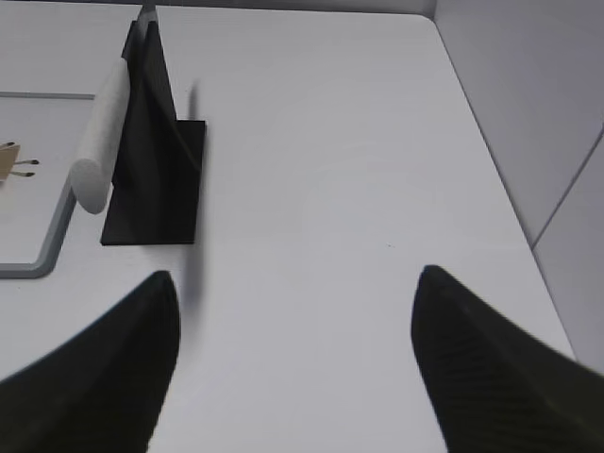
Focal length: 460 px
### Am I to the right of the black holder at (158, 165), meaning I should slide left?
a: No
b: Yes
b

### How far does the hand need to go straight ahead to be even with the black holder?
a: 81.5 cm
b: 16.0 cm
c: 47.4 cm
d: 27.6 cm
d

